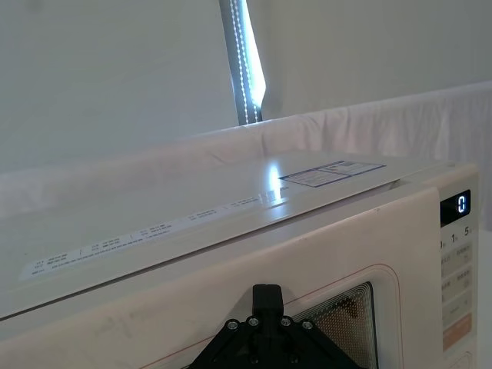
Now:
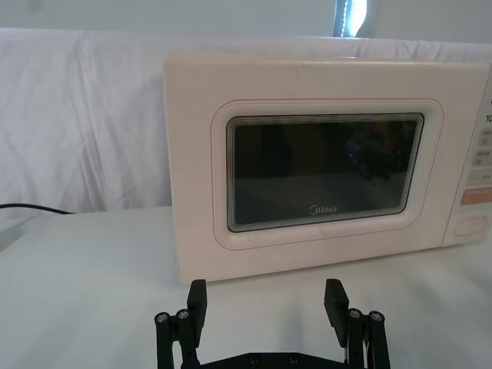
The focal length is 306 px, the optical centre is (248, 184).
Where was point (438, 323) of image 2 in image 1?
out of view
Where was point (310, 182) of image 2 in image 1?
out of view
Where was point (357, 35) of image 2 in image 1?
[263, 106]
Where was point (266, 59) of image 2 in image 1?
[54, 328]
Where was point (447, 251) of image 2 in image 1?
out of view
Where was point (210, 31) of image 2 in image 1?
[91, 139]
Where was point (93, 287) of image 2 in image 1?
out of view
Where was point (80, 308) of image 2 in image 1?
out of view
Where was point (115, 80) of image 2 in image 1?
out of view
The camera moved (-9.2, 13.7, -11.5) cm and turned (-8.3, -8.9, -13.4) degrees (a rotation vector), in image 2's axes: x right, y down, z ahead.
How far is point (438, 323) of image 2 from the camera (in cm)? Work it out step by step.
Same point in image 1: out of view, so can't triangulate
Depth by eye ≈ 30.7 cm
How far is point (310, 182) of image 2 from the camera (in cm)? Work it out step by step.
Same point in image 1: out of view, so can't triangulate
Depth by eye ≈ 33.9 cm
